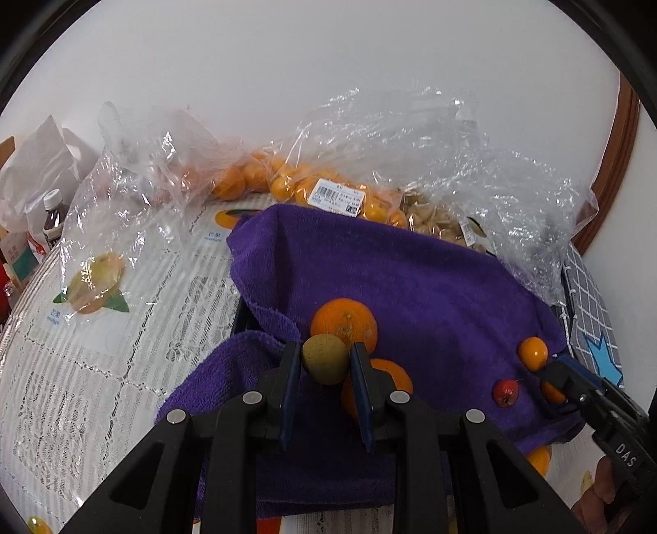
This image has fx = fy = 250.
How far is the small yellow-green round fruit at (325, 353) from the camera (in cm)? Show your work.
Physical span ~ 2.5 cm
Edges: (325, 333), (325, 385)
Apparent span = 385 - 333 = 52 px
Distance = focal length * physical span / apparent span = 250 * 2.5 / 52 = 12.0 cm
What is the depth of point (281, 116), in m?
0.297
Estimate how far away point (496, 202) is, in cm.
26.4
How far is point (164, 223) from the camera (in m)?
0.181
